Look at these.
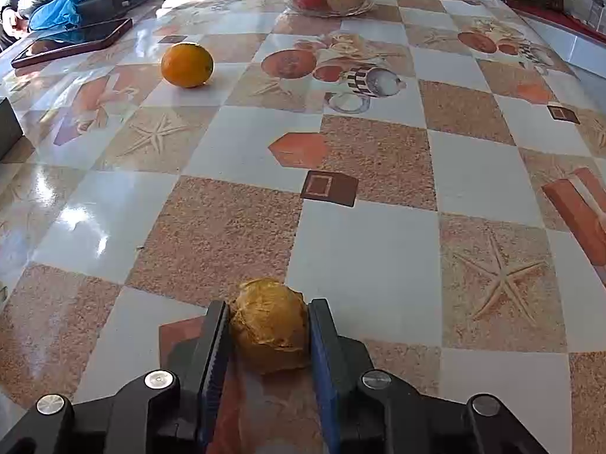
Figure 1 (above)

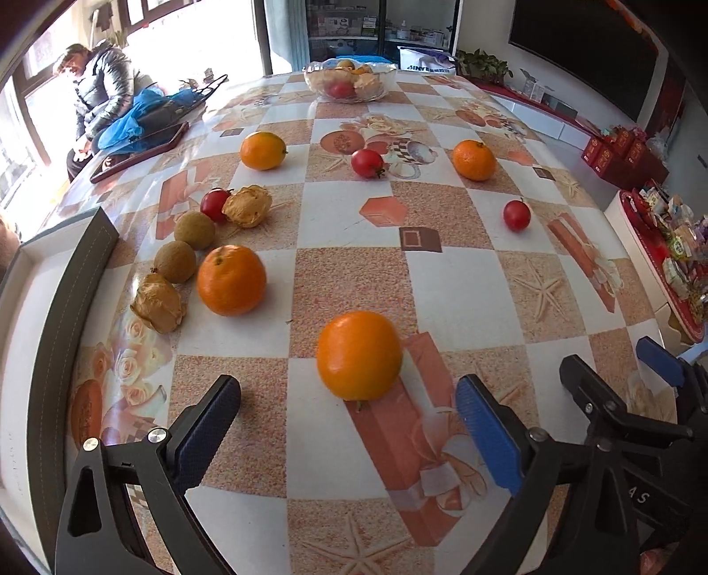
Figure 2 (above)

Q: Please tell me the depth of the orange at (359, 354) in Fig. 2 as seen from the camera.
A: It's 4 in away.
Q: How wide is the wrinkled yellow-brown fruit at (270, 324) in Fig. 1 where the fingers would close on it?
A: 1 in
